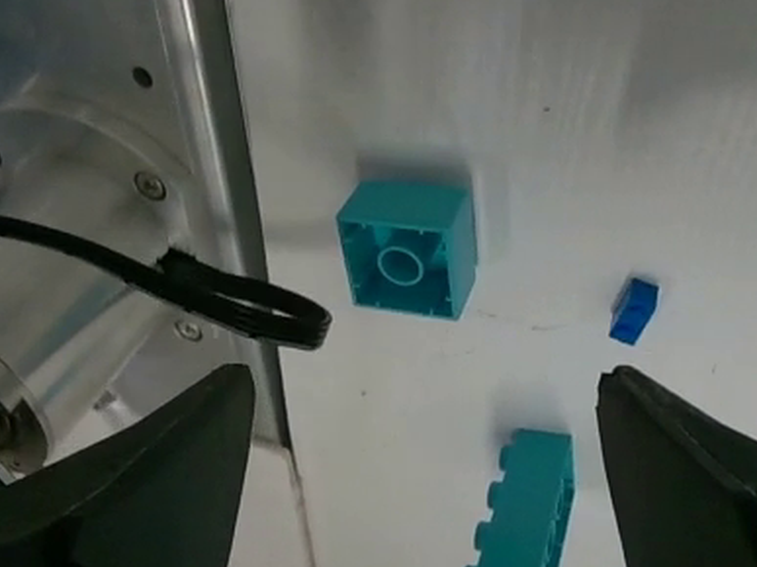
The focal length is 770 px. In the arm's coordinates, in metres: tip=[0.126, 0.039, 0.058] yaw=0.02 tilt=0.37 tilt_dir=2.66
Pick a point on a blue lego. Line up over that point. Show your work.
Blue lego: at (407, 231)
Where the gripper would land: (515, 180)
Gap right in the image ≈ -0.025 m
Gap up in the image ≈ -0.012 m
Image right, in the arm's axes = (cos(yaw), sin(yaw)) = (cos(0.02), sin(0.02)) = (1.000, 0.020)
Image up, in the arm's axes = (-sin(yaw), cos(yaw)) = (-0.020, 1.000)
Move = gap right × image right + gap up × image up = -0.025 × (1.000, 0.020) + (-0.012) × (-0.020, 1.000) = (-0.025, -0.013) m
New position = tip + move = (0.126, 0.039) + (-0.025, -0.013) = (0.101, 0.026) m
Length of the move = √((-0.025)² + (-0.013)²) = 0.028 m
Lined up already (within 0.02 m)? 0.028 ≥ 0.02, so no
